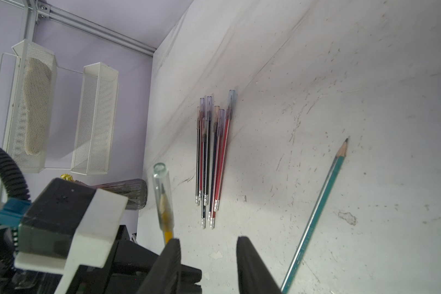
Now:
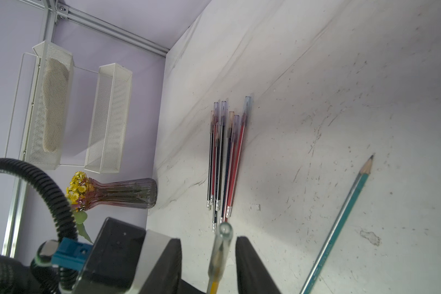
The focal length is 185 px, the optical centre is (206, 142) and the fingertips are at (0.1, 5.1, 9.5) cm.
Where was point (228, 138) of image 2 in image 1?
[215, 132]
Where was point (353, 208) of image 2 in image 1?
[331, 190]
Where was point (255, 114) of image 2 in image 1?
[239, 107]
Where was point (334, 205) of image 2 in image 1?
[314, 190]
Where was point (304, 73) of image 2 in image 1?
[284, 64]
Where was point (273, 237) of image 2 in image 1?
[259, 226]
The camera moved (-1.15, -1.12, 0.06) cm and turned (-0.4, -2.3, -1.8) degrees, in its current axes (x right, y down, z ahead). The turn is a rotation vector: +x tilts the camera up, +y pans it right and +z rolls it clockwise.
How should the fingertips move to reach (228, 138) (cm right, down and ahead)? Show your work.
Match in image 1: (215, 132)
Lens distortion: small
Without the rotation = (215, 132) rotated by (0.4, 2.3, 1.8) degrees = (223, 131)
Parallax in y = 131 - 138 = -7 px, too small to triangulate
Depth: about 33.9 cm
Right of the camera: about 4.2 cm
Down from the camera: about -0.6 cm
Offset = (right, down, depth) - fingertips = (4.2, -0.6, 33.9) - (0.1, 5.1, 9.5) = (4.1, -5.7, 24.4) cm
Would the fingertips close on that exact spot? no
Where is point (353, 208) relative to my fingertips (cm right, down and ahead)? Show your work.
Match in image 1: (331, 190)
Lens distortion: small, but non-square pixels can throw off triangulation
Depth: about 17.5 cm
Right of the camera: about 14.0 cm
Down from the camera: about 5.8 cm
Offset = (right, down, depth) - fingertips = (14.0, 5.8, 17.5) - (0.1, 5.1, 9.5) = (13.9, 0.7, 8.0) cm
Would the fingertips close on that exact spot? no
